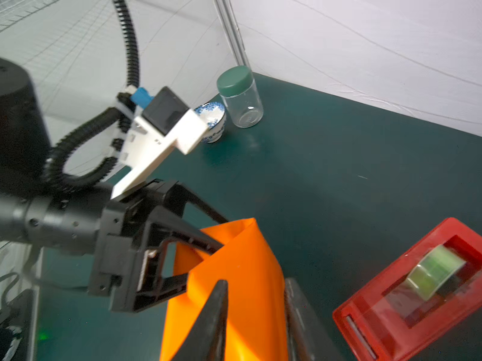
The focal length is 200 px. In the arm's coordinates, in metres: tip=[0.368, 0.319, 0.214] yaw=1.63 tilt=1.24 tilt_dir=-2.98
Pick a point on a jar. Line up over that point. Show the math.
Jar: at (244, 106)
Going straight down, the gripper lands at: (301, 341)
Error right in the picture ~ -0.055 m
Error up in the picture ~ 0.395 m
Picture right, in the arm's axes = (cos(yaw), sin(yaw)) = (cos(1.63), sin(1.63)) = (-0.059, 0.998)
Picture up, in the arm's axes = (-sin(yaw), cos(yaw)) = (-0.998, -0.059)
Move = error right * picture right + error up * picture up = -0.055 * (-0.059, 0.998) + 0.395 * (-0.998, -0.059) = (-0.391, -0.078) m
New position = tip + move = (0.368, 0.319) + (-0.391, -0.078) = (-0.023, 0.241) m
Distance to move = sqrt((-0.391)**2 + (-0.078)**2) = 0.399 m
Lined up before the move (within 0.02 m)? 0.399 >= 0.02, so no
